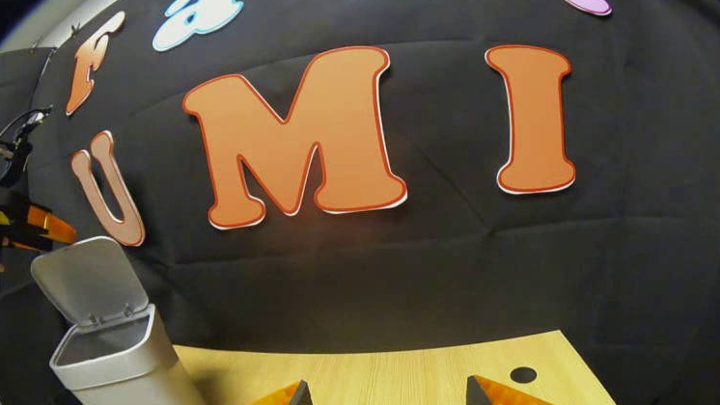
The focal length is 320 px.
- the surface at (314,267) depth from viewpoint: 58.6cm
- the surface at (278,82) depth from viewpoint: 49.3cm
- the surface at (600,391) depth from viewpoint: 32.7cm
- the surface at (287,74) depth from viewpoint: 49.1cm
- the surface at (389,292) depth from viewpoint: 58.8cm
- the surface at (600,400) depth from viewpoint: 30.3cm
